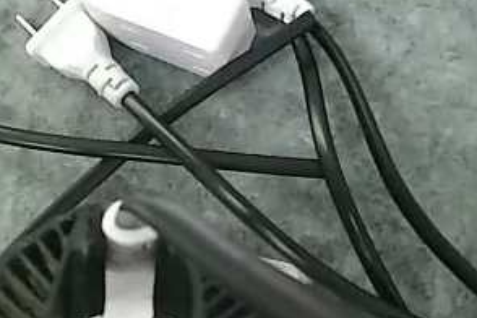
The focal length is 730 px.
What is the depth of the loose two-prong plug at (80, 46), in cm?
22.3
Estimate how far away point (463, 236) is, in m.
0.200
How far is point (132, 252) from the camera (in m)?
0.122
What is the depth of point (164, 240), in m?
0.119
